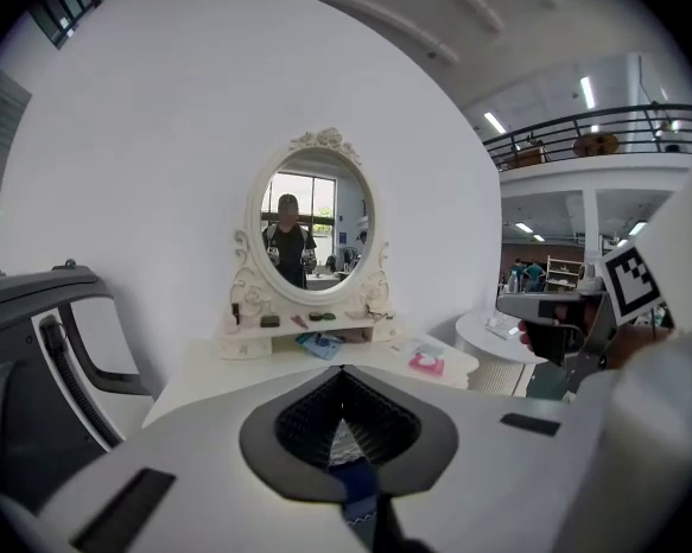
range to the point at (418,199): 85cm
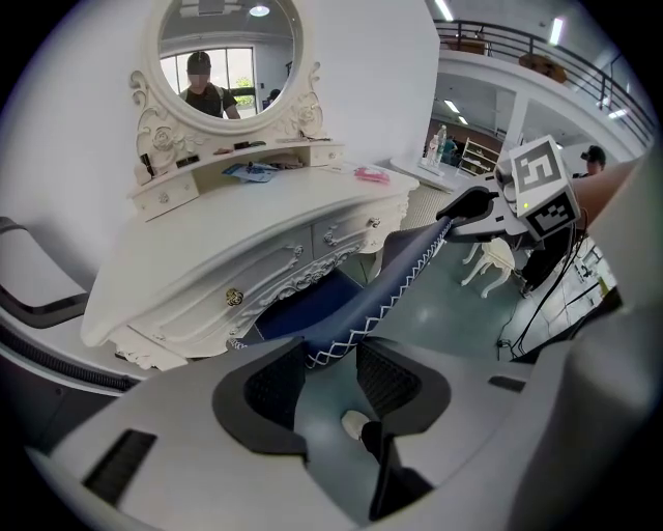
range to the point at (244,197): 33cm
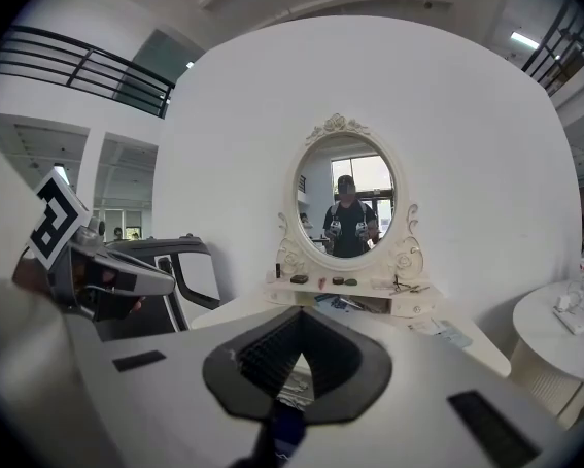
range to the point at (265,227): 81cm
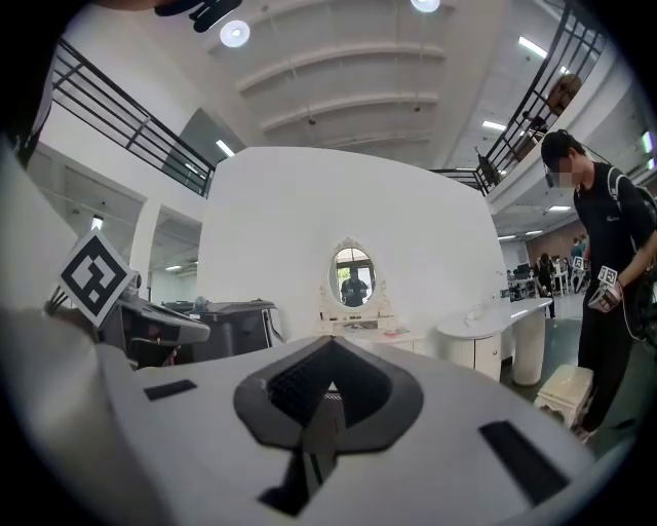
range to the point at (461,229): 133cm
